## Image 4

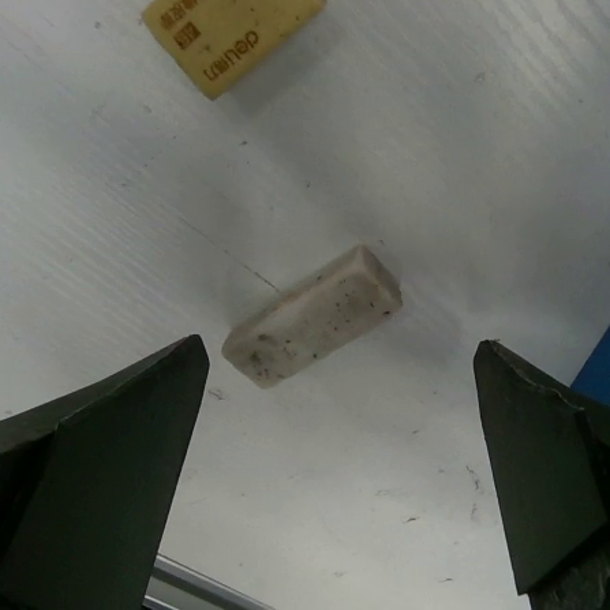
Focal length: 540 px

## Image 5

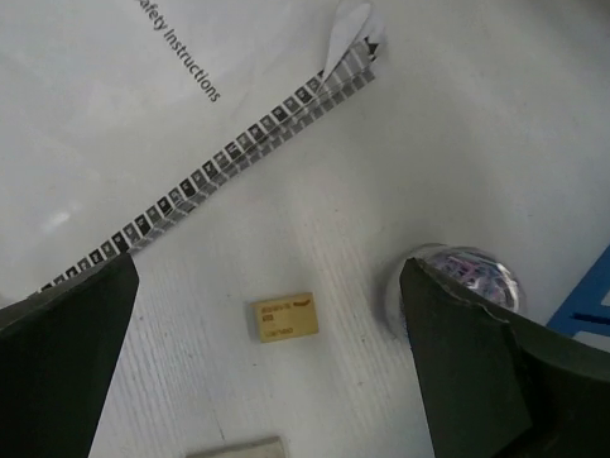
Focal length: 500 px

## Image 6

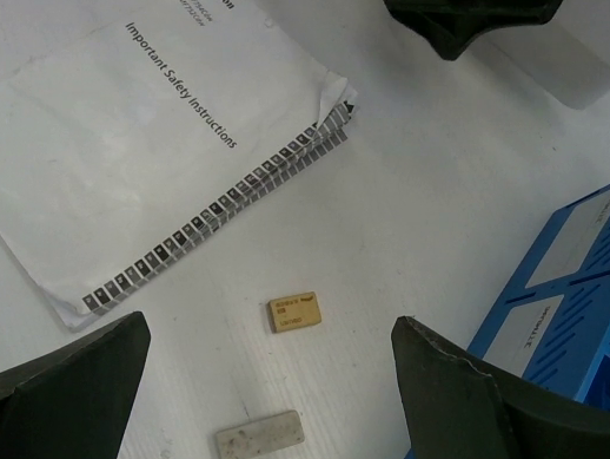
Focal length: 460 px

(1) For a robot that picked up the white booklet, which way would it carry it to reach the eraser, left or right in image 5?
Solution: Right.
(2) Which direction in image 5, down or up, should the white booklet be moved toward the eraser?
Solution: Down.
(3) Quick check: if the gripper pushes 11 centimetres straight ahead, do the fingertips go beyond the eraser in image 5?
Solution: Yes.
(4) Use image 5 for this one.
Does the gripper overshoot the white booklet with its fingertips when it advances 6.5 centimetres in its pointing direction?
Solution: No.
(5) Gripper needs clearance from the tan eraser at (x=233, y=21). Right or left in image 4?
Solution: Right.
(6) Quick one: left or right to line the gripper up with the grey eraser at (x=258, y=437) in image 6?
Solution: Left.
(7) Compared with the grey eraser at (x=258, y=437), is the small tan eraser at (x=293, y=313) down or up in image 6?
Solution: Up.
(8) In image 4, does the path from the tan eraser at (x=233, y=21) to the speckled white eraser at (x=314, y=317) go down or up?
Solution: Down.
